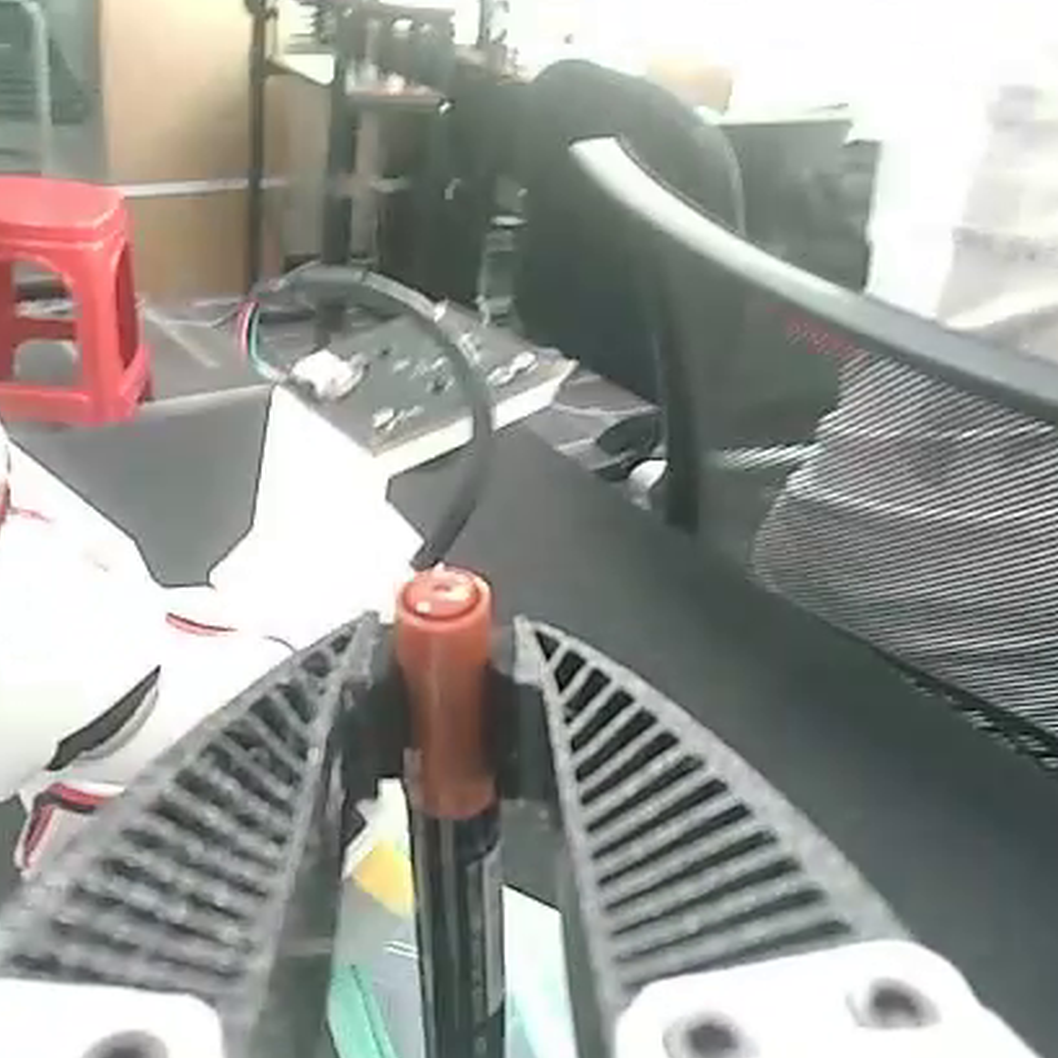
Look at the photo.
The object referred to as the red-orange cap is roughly 3.0 cm long.
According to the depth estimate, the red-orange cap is 12.8 cm from the camera.
